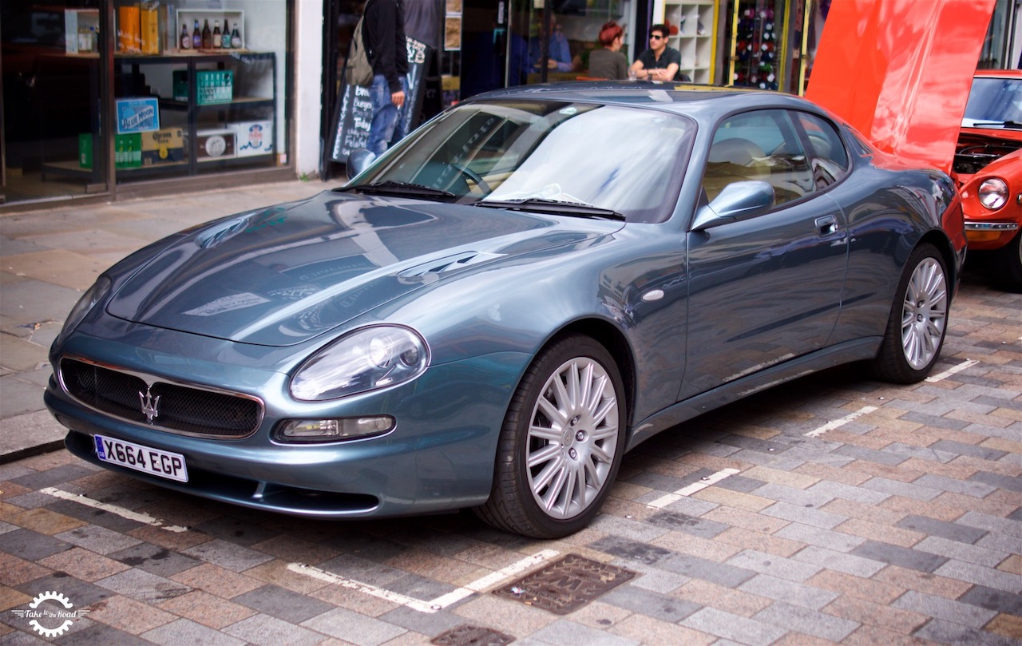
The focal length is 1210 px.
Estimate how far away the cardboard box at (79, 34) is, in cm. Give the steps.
Opposite edges: (81, 8), (81, 53)
Actual size ≈ 38.6 cm
Size in the image = 53 - 8 = 45 px
Distance = focal length * actual size / size in the image = 1210 * 38.6 / 45 = 1037.9 cm
